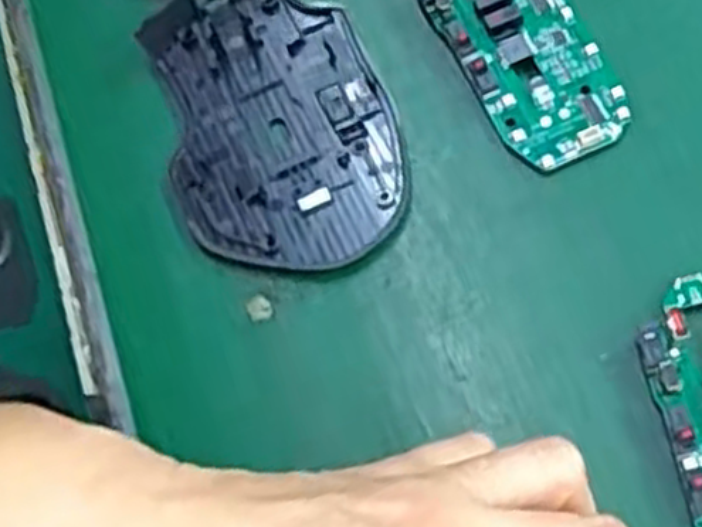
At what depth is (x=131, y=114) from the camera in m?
0.352

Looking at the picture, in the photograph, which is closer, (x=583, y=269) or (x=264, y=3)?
(x=583, y=269)

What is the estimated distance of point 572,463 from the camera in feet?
0.834

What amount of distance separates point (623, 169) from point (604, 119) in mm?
18

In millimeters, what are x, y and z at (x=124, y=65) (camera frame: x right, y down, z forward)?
(-78, -69, 360)

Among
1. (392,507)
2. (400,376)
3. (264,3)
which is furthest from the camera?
(264,3)

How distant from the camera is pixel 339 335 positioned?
12.37 inches

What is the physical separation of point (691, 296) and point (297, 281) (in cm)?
12.2

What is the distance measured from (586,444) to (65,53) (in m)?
0.224

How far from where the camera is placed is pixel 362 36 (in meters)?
0.351

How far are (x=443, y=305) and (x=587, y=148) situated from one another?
70 millimetres

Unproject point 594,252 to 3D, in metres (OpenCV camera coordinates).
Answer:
(0.076, -0.003, 0.308)

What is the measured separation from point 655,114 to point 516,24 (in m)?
0.057

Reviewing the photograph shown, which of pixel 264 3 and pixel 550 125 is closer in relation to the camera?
pixel 550 125

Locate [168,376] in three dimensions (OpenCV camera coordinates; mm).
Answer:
(-53, 32, 317)

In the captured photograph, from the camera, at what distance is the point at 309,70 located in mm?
348

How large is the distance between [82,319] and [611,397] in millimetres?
164

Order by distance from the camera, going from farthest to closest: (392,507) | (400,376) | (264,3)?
(264,3), (400,376), (392,507)

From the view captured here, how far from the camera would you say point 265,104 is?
0.347m

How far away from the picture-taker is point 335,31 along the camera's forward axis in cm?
35.3

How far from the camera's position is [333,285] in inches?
12.70

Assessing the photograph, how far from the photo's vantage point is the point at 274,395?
0.310 m
